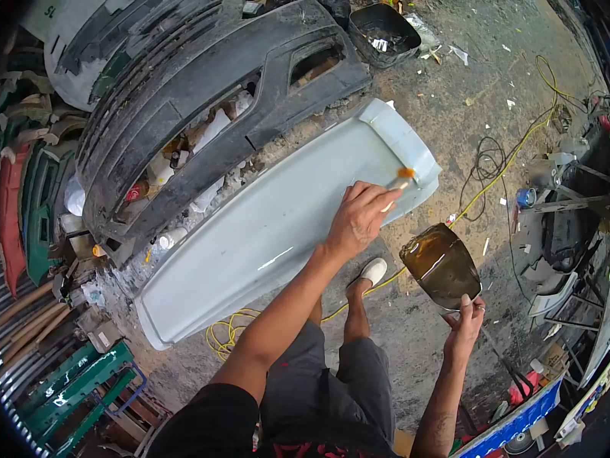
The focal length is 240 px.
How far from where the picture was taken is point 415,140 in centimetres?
40.7

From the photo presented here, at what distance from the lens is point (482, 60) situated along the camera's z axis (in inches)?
33.59

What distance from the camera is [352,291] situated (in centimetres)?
110.0

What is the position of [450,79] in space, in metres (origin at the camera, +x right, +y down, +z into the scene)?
(0.802, -0.842, 0.918)

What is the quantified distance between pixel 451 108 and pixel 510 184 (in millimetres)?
592

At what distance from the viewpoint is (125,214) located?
1073 millimetres

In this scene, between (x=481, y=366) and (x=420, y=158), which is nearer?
(x=420, y=158)

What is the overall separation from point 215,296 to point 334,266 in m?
0.376

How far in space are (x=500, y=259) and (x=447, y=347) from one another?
1.212 m

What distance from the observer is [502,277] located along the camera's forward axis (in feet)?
3.617

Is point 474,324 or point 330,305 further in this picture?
point 330,305

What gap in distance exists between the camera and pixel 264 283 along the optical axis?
60.1 cm

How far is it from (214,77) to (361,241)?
694mm

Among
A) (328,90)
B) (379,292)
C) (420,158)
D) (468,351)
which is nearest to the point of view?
(468,351)

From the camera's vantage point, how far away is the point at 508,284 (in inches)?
43.33

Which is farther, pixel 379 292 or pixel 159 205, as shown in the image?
pixel 379 292

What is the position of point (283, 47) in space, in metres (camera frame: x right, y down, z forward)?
(-0.082, -0.625, 0.627)

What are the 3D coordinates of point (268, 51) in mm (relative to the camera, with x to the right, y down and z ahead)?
(-133, -601, 621)

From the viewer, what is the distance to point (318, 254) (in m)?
0.400

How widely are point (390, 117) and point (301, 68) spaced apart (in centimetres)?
91.1

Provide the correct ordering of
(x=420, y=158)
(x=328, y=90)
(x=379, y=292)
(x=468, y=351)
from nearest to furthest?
(x=468, y=351) → (x=420, y=158) → (x=328, y=90) → (x=379, y=292)

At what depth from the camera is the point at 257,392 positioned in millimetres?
269

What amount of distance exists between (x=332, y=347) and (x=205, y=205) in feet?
3.647
